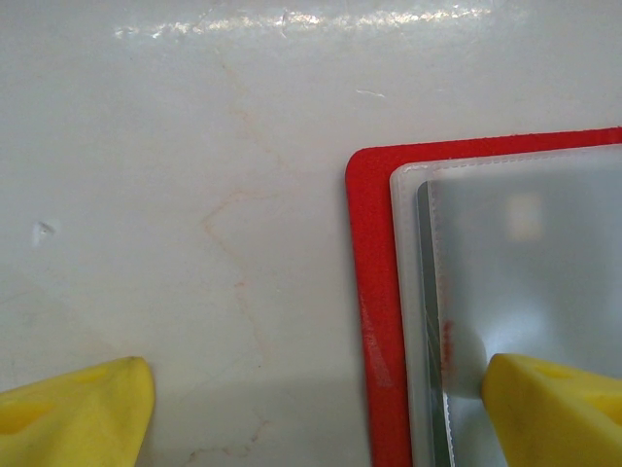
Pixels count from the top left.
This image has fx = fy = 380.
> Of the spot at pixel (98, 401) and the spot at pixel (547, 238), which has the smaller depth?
The spot at pixel (98, 401)
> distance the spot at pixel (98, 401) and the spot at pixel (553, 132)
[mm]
About 124 millimetres
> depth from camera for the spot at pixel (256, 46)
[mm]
About 96 millimetres
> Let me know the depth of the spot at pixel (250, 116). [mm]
About 96 millimetres
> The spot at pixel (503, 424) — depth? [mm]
About 85 millimetres
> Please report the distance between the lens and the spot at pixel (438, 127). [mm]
About 99 millimetres
